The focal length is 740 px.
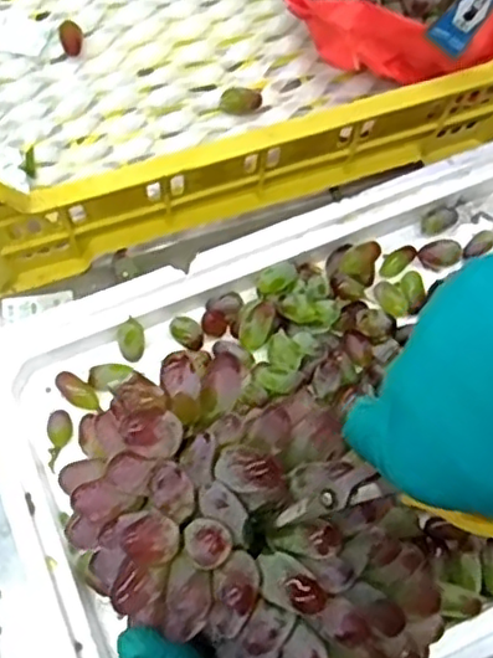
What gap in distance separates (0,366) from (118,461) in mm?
227

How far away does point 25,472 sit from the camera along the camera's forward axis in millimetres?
463

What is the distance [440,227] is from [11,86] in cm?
34.3

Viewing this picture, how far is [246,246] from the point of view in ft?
1.705

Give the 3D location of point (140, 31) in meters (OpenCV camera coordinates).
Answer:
(-0.085, -0.238, 0.585)

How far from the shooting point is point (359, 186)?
1.956ft

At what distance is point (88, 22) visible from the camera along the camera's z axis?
58.9 cm

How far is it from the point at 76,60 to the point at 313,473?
42.0 centimetres

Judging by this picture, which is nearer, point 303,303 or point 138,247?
point 303,303

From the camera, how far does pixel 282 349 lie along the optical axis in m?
0.514

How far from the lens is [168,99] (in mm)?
564

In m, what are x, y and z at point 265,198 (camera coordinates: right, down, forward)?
(0.014, -0.102, 0.576)

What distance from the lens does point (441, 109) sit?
22.28 inches

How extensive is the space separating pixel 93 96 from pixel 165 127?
0.061 metres

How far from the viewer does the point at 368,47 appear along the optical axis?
20.46 inches

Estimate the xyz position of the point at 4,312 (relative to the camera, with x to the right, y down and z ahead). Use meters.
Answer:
(-0.181, -0.013, 0.542)

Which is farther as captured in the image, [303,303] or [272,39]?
[272,39]

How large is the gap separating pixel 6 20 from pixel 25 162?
0.143 meters

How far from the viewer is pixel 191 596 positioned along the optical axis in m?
0.278

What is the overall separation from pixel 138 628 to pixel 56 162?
363mm
